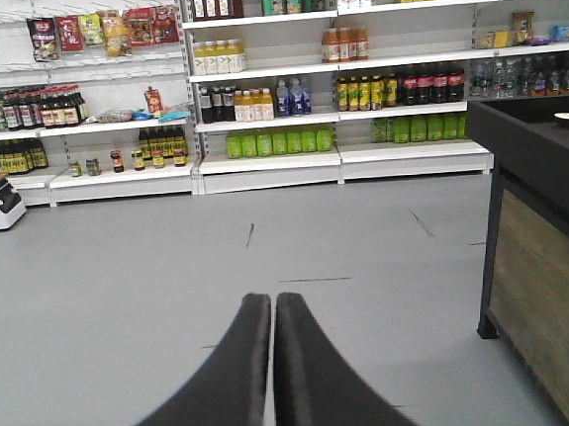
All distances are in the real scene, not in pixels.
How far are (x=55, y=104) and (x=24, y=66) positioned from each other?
16.54 inches

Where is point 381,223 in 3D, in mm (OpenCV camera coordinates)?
(487, 56, 2487)

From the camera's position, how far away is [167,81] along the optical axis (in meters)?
3.25

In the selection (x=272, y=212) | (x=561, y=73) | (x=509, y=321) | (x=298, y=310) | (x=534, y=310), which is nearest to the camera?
(x=298, y=310)

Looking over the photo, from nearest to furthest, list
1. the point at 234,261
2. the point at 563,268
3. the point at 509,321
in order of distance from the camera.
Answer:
the point at 563,268 → the point at 509,321 → the point at 234,261

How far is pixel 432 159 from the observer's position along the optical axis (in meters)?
3.05

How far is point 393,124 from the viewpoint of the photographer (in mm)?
3238

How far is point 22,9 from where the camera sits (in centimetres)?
302.2

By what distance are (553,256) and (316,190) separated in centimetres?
194.4

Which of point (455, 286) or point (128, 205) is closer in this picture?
point (455, 286)

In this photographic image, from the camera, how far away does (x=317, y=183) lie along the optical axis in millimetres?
3122

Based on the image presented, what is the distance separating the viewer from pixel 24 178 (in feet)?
10.38

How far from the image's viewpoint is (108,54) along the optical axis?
3.11 metres

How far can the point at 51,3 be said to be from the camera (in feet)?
9.90

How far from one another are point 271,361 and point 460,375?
1496 millimetres

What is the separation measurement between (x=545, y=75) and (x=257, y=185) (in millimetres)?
1864

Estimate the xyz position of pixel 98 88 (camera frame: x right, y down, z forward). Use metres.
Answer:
(-1.248, -0.836, 3.250)

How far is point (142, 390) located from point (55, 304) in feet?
2.37

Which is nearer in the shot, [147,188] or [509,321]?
[509,321]

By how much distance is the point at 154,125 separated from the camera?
2975 mm

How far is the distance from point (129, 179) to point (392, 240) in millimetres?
1687

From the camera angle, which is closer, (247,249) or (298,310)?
(298,310)

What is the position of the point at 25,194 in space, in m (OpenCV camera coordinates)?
(-1.634, -0.118, 3.056)
